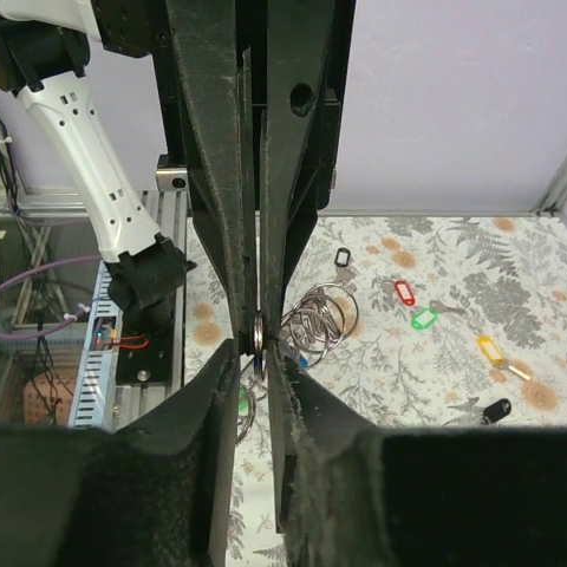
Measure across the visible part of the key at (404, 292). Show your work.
Real size ≈ 4.9 cm
Edges: (398, 280), (411, 307)
Apparent size = √((411 - 398)² + (307 - 280)²) = 30 px
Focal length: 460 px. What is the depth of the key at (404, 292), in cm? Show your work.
Distance from the camera = focal length · real size / apparent size = 460 · 4.9 / 30 = 75.1 cm
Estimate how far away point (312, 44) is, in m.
0.141
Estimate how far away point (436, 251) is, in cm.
78.7
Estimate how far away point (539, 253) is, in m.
0.801
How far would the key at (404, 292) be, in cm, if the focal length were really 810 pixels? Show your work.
Distance from the camera = focal length · real size / apparent size = 810 · 4.9 / 30 = 132.3 cm
